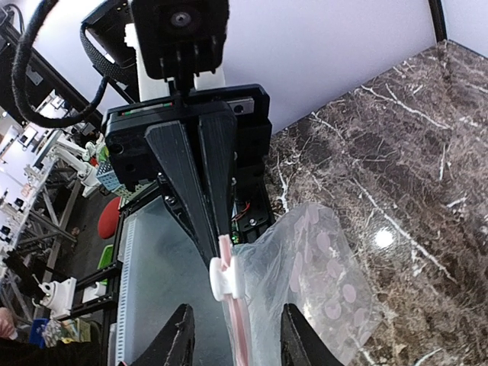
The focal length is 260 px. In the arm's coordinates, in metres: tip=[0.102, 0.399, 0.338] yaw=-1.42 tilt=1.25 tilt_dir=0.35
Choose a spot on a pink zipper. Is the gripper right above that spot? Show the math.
Pink zipper: at (238, 320)
Spot straight below the gripper: (237, 315)
Gap right in the image ≈ 0.000 m
Gap up in the image ≈ -0.002 m
Image right, in the arm's axes = (cos(yaw), sin(yaw)) = (cos(-1.42), sin(-1.42)) = (0.150, -0.989)
Image up, in the arm's axes = (-sin(yaw), cos(yaw)) = (0.989, 0.150)
Move = gap right × image right + gap up × image up = 0.000 × (0.150, -0.989) + (-0.002) × (0.989, 0.150) = (-0.002, 0.000) m
Goal = tip + move = (0.102, 0.399) + (-0.002, 0.000) = (0.100, 0.399) m
Distance to move = √((-0.002)² + 0.000²) = 0.002 m
Lined up (within 0.02 m)? 0.002 < 0.02, so yes
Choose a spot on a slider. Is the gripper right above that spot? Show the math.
Slider: at (227, 276)
Spot straight below the gripper: (237, 315)
Gap right in the image ≈ 0.001 m
Gap up in the image ≈ 0.014 m
Image right, in the arm's axes = (cos(yaw), sin(yaw)) = (cos(-1.42), sin(-1.42)) = (0.150, -0.989)
Image up, in the arm's axes = (-sin(yaw), cos(yaw)) = (0.989, 0.150)
Move = gap right × image right + gap up × image up = 0.001 × (0.150, -0.989) + 0.014 × (0.989, 0.150) = (0.014, 0.001) m
Goal = tip + move = (0.102, 0.399) + (0.014, 0.001) = (0.116, 0.400) m
Distance to move = √(0.014² + 0.001²) = 0.014 m
Lined up (within 0.02 m)? 0.014 < 0.02, so yes
